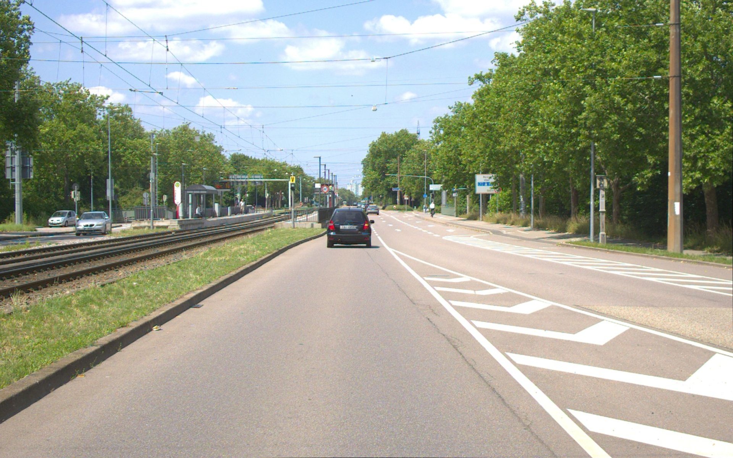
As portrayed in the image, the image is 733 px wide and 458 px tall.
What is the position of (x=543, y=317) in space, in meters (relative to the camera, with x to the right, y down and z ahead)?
(2.58, 1.33, 18.79)

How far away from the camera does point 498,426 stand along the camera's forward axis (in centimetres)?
930

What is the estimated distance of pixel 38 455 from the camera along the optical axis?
8.03 meters

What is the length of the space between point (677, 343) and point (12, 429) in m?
8.93

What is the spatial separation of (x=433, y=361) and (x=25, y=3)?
71266mm

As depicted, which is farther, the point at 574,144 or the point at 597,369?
the point at 574,144

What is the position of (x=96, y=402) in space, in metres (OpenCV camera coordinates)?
(-2.12, 1.40, 10.37)

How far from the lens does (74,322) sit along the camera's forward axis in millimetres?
15072

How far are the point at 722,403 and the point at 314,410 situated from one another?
3375 millimetres

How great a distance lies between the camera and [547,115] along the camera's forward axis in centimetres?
6241

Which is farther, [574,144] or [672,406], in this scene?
[574,144]

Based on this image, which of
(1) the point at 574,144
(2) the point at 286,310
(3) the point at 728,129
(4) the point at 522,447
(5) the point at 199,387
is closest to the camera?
(4) the point at 522,447

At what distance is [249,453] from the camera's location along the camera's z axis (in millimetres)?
8161

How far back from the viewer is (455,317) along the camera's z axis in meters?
18.6

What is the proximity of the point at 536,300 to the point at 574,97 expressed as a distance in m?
34.5

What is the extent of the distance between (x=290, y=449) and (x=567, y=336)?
27.1 feet

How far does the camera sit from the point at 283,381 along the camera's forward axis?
11548mm

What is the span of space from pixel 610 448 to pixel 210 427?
2.74m

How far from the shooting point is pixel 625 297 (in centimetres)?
2362

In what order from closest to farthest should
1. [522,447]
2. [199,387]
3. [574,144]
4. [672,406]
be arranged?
[522,447] < [672,406] < [199,387] < [574,144]

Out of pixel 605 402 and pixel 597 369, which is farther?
pixel 597 369

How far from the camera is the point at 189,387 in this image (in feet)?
36.7

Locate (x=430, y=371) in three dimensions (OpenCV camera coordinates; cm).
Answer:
(64, 139, 1247)
